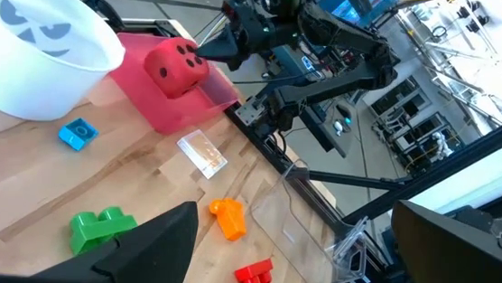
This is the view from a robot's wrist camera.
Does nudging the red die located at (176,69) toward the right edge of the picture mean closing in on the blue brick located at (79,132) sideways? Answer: no
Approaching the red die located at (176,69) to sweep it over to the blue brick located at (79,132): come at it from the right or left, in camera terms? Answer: right
